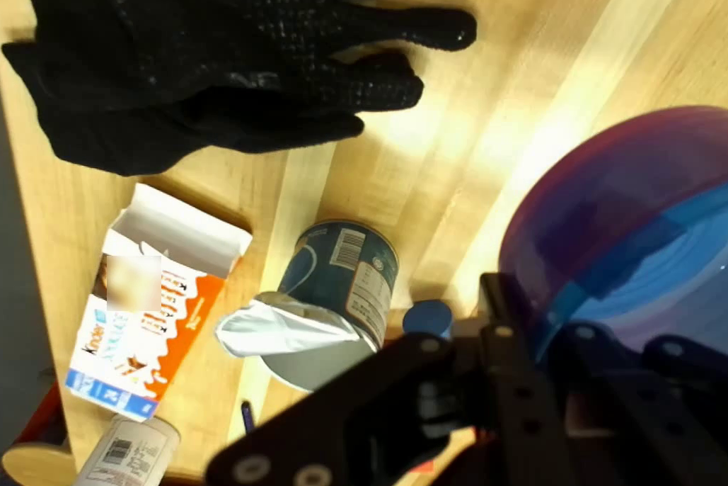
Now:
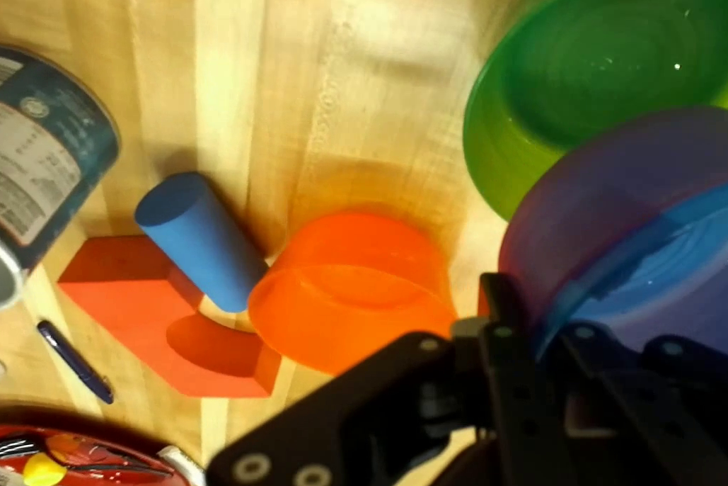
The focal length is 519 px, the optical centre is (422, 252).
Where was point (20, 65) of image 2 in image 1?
[364, 235]
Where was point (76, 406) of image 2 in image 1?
hidden
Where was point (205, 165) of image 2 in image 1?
[449, 295]
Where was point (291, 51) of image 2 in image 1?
hidden
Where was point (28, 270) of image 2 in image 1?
hidden
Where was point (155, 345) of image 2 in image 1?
hidden
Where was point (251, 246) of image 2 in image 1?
hidden
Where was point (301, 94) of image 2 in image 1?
hidden
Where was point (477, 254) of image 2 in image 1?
hidden
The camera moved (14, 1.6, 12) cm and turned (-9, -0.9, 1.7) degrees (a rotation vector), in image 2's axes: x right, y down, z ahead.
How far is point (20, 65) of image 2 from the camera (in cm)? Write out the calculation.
Match in image 1: (364, 235)
Lens distortion: small
Without the rotation = (364, 235) rotated by (9, 0.9, -1.7) degrees = (370, 154)
Disparity in x = 370 - 20 = 350 px
Pixels from centre = 370 - 422 = -52 px
Depth = (focal length * move right - pixels from centre * move ahead) / disparity = (519 * 14 - (-52) * 12) / 350 = (7266 - (-624)) / 350 = 7890 / 350 = 22.5 cm
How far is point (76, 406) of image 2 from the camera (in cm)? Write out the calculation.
Match in image 1: hidden, so can't triangulate
Depth by eye ~ 56.0 cm
